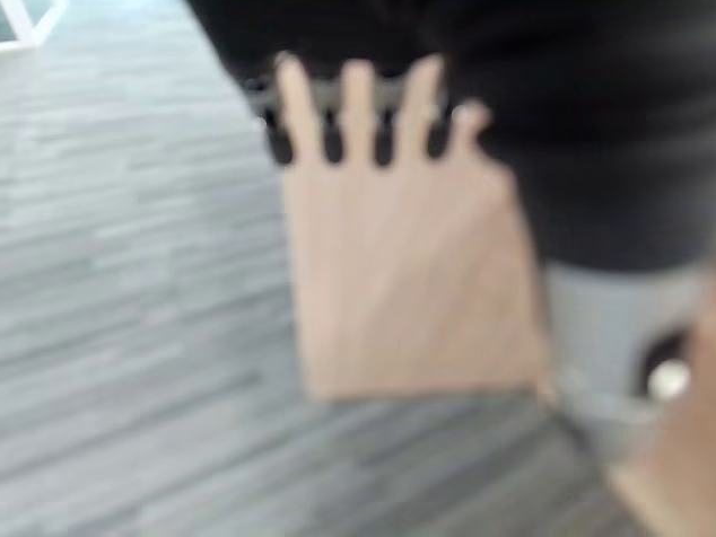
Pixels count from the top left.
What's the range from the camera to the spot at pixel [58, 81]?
51.1 inches
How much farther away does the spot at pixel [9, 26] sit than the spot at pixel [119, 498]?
44.3 inches
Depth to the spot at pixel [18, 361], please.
23.0 inches
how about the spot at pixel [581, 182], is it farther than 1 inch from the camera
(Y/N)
Y
